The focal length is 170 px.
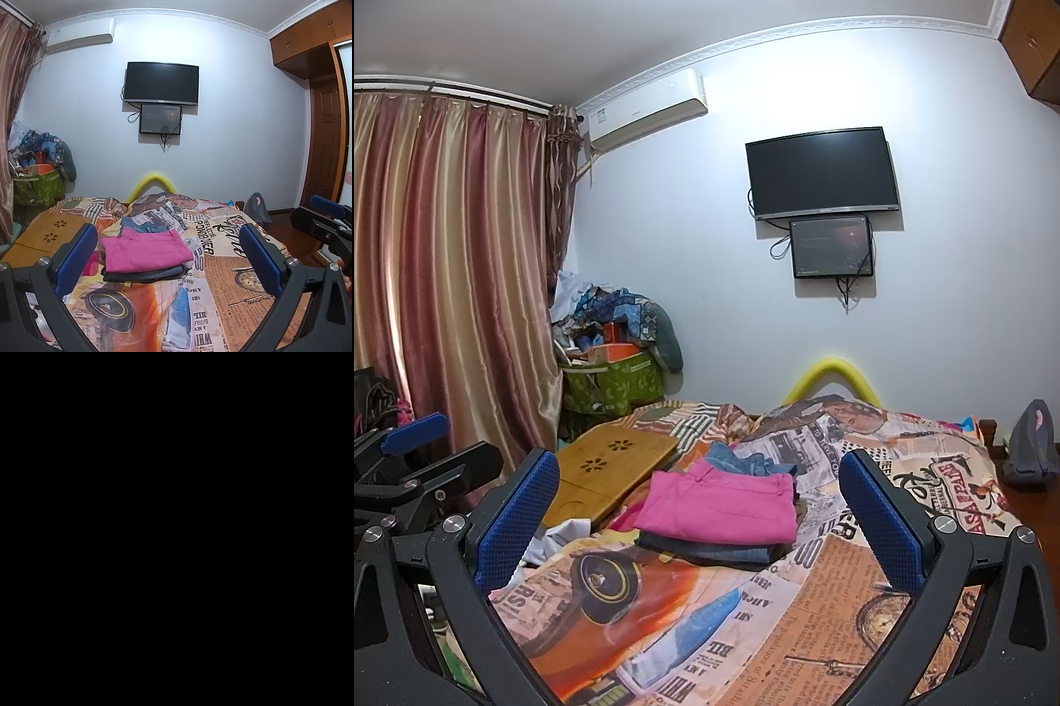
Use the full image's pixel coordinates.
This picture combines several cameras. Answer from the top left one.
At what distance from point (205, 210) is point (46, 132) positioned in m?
1.620

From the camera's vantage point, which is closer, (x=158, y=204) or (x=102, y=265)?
(x=102, y=265)

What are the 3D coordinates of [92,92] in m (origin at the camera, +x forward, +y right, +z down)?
(1.463, -0.848, -0.861)

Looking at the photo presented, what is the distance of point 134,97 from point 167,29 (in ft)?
3.064

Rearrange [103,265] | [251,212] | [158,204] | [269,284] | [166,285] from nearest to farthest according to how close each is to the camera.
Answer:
1. [269,284]
2. [166,285]
3. [103,265]
4. [158,204]
5. [251,212]

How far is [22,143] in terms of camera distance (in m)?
1.194

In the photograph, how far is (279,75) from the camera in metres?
1.661

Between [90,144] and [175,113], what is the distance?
0.913m

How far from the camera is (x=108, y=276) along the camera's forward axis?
436 millimetres

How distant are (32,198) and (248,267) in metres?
1.703

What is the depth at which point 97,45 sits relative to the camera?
133.3 cm

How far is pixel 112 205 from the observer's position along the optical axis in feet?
3.628

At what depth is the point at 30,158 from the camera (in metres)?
1.212

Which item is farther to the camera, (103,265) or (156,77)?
(156,77)

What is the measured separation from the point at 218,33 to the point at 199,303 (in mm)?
2326

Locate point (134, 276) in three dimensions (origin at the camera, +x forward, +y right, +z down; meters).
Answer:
(0.435, -0.121, 0.299)

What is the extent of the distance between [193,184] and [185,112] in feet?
2.474

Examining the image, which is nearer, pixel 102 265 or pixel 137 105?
pixel 102 265

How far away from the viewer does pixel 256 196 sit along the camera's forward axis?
188.0 centimetres

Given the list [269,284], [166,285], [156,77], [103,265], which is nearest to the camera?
[269,284]

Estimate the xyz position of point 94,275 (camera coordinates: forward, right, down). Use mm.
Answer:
(442, -259, 321)

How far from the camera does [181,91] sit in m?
1.523

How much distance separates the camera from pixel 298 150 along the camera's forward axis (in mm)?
1940
